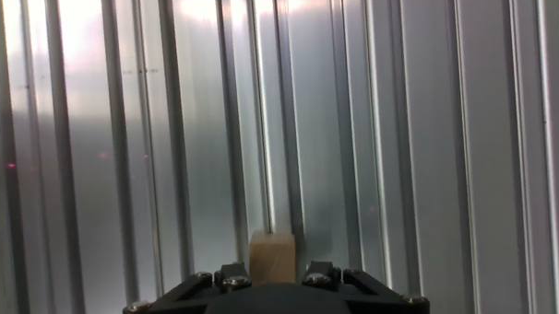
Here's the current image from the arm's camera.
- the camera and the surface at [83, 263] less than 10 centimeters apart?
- no
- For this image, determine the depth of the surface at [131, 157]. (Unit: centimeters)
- 29.7 centimeters
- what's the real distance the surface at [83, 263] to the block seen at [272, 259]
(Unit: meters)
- 0.139 meters
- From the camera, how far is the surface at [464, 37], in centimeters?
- 28.9 centimeters
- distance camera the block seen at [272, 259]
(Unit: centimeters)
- 27.0 centimeters
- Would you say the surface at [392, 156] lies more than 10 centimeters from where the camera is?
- yes
